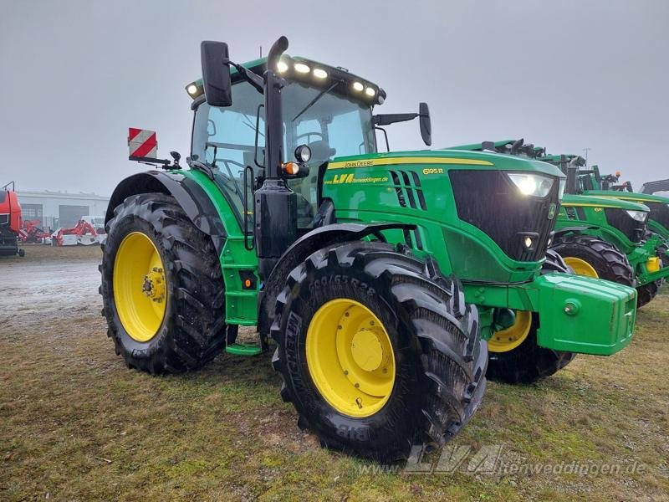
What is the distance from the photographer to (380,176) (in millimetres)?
3004

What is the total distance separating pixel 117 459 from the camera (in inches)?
97.0

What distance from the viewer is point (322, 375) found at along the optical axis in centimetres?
265

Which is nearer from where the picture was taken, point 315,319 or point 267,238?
point 315,319

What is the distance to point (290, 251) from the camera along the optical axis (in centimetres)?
290

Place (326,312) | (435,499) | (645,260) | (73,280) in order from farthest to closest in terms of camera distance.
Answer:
(73,280), (645,260), (326,312), (435,499)

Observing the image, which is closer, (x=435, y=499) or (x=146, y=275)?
(x=435, y=499)

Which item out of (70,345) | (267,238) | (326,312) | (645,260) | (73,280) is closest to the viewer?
(326,312)

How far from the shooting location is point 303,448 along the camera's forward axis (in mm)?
2574

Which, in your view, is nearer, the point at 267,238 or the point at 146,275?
the point at 267,238

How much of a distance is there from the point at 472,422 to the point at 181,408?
1915mm

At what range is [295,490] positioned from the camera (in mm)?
2178

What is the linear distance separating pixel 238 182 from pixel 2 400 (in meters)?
2.29

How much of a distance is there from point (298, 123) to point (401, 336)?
6.79ft

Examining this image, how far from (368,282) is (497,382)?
189cm

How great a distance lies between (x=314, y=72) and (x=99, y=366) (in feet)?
10.1

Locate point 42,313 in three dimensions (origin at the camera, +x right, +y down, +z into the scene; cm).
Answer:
(-405, 86, 639)

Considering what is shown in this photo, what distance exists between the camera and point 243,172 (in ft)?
12.2

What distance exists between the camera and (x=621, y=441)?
8.98 feet

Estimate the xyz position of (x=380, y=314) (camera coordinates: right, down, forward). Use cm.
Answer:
(23, 32, 237)

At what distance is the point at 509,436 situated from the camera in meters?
2.76

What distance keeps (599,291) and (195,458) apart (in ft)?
7.82

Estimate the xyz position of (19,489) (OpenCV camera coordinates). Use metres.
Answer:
(-1.49, 1.13, 2.19)
